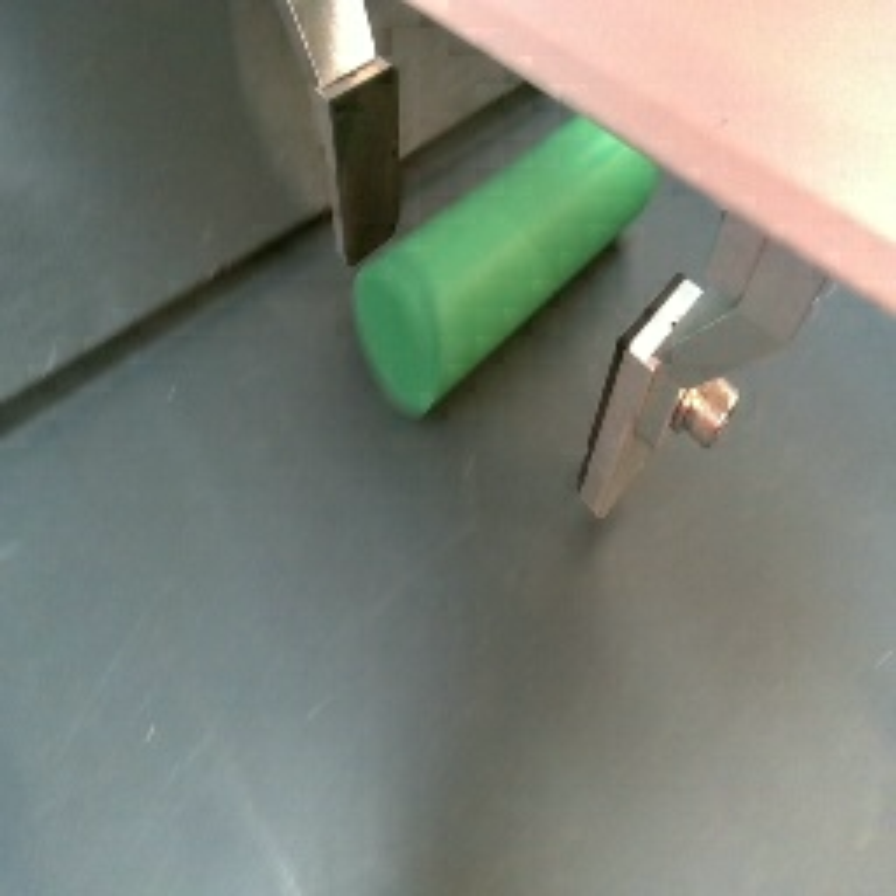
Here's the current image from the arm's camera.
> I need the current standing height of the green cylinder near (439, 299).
32 millimeters
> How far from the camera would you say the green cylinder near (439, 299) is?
132 millimeters
